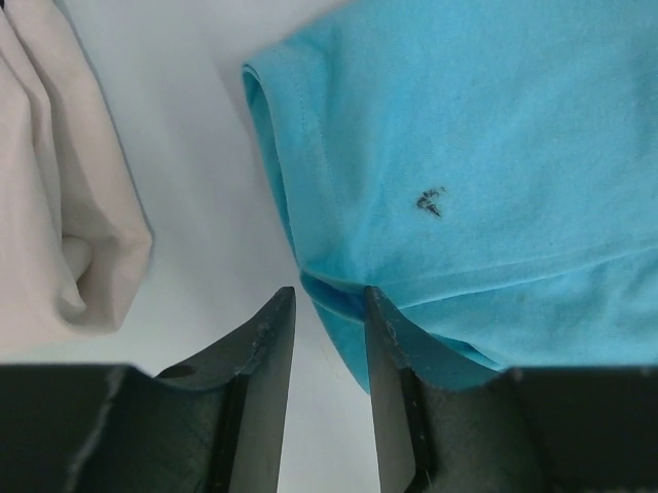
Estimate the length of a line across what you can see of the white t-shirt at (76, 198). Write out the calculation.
Actual size ≈ 12.0 cm
Edges: (76, 37), (76, 335)
Size in pixels = 335 − 37 = 298 px
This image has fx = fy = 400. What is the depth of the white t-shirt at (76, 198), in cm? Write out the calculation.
Distance from the camera = focal length × actual size ÷ size in pixels = 400 × 12.0 ÷ 298 = 16.1 cm
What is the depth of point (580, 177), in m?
0.152
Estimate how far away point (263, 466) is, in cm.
9.2
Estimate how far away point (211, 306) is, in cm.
19.7
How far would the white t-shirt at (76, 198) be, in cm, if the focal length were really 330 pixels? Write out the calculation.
Distance from the camera = focal length × actual size ÷ size in pixels = 330 × 12.0 ÷ 298 = 13.3 cm
